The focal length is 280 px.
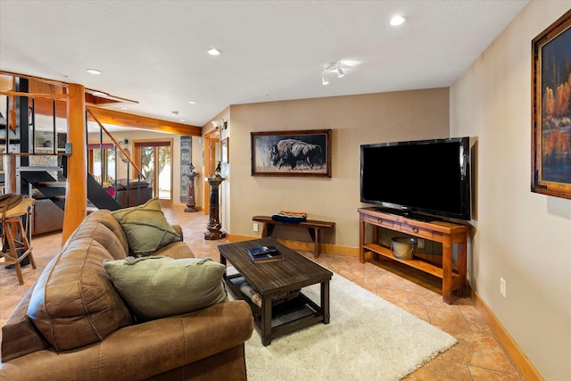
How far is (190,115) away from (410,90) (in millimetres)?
4106

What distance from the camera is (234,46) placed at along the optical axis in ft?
7.82

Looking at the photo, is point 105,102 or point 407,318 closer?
point 407,318

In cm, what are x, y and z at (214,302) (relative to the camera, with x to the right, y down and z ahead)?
(-32, 51, 125)

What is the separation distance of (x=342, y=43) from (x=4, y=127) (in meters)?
4.30

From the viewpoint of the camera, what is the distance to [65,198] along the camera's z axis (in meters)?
3.64

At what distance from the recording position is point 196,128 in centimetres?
718

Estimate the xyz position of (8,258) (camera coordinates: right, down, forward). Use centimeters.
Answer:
(-291, 71, 292)

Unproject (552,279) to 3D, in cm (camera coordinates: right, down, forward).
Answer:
(142, 47, 147)

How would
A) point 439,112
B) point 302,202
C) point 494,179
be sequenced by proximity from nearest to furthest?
point 494,179 < point 439,112 < point 302,202

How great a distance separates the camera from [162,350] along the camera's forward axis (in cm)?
102

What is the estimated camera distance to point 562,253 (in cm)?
140

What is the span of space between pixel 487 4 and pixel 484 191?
1.41 m

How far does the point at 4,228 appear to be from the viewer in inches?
116

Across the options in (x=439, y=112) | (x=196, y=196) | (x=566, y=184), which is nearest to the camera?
(x=566, y=184)

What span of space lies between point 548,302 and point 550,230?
390 millimetres

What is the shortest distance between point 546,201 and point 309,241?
2.93m

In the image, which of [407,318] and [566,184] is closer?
[566,184]

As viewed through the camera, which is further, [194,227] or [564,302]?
[194,227]

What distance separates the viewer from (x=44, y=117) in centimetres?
586

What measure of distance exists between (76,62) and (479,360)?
165 inches

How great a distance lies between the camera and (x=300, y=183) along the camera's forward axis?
4.17m

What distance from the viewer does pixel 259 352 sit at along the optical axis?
6.13ft
